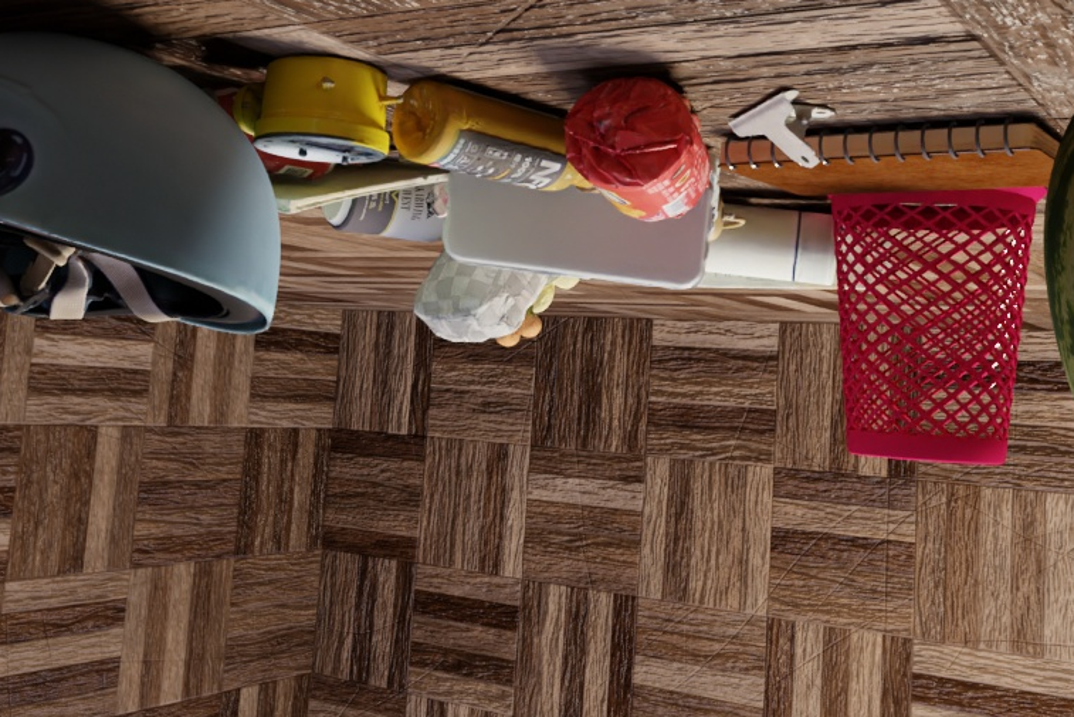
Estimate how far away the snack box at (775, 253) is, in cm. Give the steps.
Endpoints: (706, 255), (837, 259)
Physical size ~ 13.1 cm
Size in the image = sqrt((837 - 706)**2 + (259 - 255)**2) = 131 px
Focal length ~ 1300 px
Distance from the camera = focal length * physical size / size in the image = 1300 * 13.1 / 131 = 130.0 cm
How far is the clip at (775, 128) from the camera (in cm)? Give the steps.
Endpoints: (728, 122), (820, 163)
Physical size ~ 6.5 cm
Size in the image = sqrt((820 - 728)**2 + (163 - 122)**2) = 101 px
Distance from the camera = focal length * physical size / size in the image = 1300 * 6.5 / 101 = 83.7 cm
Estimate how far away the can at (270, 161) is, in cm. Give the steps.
Endpoints: (227, 87), (311, 179)
Physical size ~ 8.6 cm
Size in the image = sqrt((311 - 227)**2 + (179 - 87)**2) = 125 px
Distance from the camera = focal length * physical size / size in the image = 1300 * 8.6 / 125 = 89.4 cm
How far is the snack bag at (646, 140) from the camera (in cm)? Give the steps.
Endpoints: (565, 148), (708, 149)
Physical size ~ 9.0 cm
Size in the image = sqrt((708 - 565)**2 + (149 - 148)**2) = 143 px
Distance from the camera = focal length * physical size / size in the image = 1300 * 9.0 / 143 = 81.8 cm
